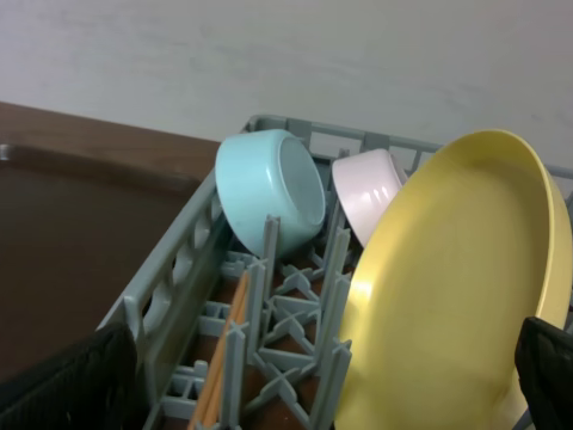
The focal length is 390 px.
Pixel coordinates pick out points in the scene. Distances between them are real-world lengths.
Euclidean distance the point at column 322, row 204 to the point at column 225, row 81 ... 31 cm.
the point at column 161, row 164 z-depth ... 53 cm.
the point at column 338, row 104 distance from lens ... 57 cm.
